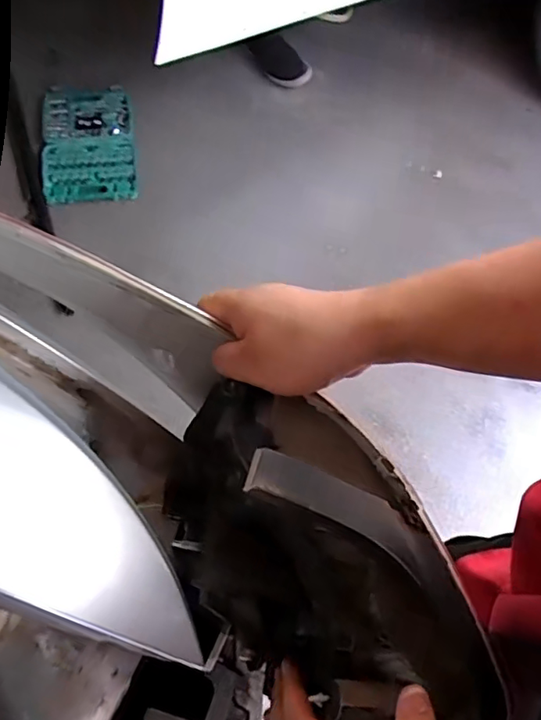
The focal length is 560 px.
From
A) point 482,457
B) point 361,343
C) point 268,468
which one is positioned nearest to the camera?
point 268,468

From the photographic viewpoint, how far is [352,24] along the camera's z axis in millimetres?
1767

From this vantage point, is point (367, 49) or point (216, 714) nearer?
point (216, 714)

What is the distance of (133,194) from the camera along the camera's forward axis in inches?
62.73

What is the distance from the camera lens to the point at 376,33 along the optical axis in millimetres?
1776

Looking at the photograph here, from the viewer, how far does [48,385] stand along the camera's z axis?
42.9 cm

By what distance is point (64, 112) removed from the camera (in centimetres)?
170.5

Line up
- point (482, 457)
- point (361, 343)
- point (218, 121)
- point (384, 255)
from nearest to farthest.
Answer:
1. point (361, 343)
2. point (482, 457)
3. point (384, 255)
4. point (218, 121)

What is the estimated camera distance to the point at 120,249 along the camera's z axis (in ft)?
4.965

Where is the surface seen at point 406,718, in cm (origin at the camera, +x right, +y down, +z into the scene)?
(7.1, 18.7, 29.2)

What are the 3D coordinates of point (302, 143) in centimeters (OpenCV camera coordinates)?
(10.7, -71.9, 184.9)

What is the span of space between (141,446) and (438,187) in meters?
1.469

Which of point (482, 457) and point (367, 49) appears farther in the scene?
point (367, 49)

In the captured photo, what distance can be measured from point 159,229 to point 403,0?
3.289ft

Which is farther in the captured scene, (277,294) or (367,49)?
(367,49)

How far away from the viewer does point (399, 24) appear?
5.720 ft

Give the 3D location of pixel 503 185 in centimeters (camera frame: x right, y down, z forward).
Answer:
(70.1, -52.5, 167.7)

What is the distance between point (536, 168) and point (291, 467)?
1744 millimetres

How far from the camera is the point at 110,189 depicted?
5.157 ft

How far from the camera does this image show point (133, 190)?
5.226 feet

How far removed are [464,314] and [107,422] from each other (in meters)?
0.293

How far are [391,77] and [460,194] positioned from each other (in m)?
0.483

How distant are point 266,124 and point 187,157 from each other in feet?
0.929
